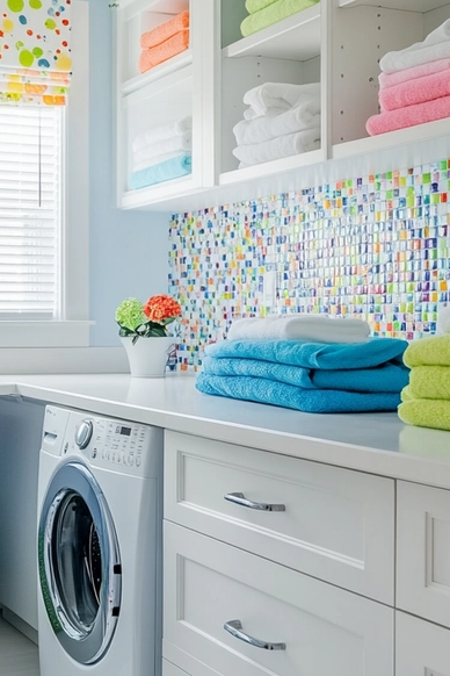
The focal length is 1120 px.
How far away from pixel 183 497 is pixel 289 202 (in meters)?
1.30

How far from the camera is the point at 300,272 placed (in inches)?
127

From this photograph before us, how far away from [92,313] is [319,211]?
1168 millimetres

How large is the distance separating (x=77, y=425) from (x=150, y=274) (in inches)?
57.9

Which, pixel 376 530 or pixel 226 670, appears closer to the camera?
pixel 376 530

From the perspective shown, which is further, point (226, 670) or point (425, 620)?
point (226, 670)

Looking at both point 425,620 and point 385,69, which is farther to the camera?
point 385,69

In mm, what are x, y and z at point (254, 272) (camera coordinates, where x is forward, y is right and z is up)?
(3474, 92, 204)

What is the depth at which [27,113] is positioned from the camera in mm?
3875

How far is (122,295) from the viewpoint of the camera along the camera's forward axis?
403 centimetres

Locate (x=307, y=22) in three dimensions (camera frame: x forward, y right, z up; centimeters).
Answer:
(264, 20, 75)

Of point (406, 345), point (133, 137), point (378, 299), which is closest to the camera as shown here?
point (406, 345)

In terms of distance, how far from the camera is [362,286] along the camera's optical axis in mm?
2919

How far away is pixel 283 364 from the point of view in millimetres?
2244

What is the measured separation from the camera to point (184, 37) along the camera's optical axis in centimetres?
330

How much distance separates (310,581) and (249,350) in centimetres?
74

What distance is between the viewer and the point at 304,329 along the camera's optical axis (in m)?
2.31

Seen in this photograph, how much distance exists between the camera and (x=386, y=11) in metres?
2.60

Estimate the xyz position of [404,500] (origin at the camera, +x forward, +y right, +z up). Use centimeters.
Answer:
(150, 24, -22)

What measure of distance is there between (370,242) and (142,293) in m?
1.36

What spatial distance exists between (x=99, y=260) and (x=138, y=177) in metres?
0.40

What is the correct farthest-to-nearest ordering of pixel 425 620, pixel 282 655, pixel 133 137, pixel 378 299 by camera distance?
pixel 133 137 → pixel 378 299 → pixel 282 655 → pixel 425 620

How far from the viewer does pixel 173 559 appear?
224 centimetres
